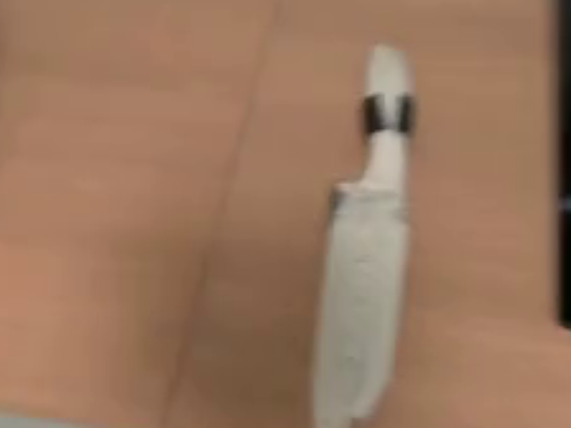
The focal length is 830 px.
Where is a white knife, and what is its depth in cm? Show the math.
Pixel: (360, 309)
Endpoints: (329, 240), (405, 249)
Span in pixels = sqrt((405 - 329)**2 + (249 - 240)**2) = 77 px
Actual span ~ 4.1 cm
Depth = focal length * actual span / span in pixels = 830 * 4.1 / 77 = 44.2 cm
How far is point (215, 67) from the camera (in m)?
0.542
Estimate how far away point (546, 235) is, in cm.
46.9
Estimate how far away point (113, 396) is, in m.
0.431
